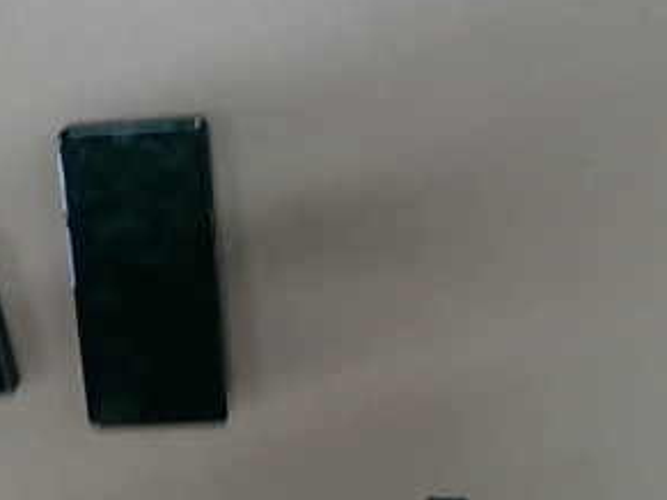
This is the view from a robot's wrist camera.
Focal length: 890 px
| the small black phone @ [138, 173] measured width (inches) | 3 |
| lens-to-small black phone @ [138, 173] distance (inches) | 16 |
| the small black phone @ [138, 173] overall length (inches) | 6 |
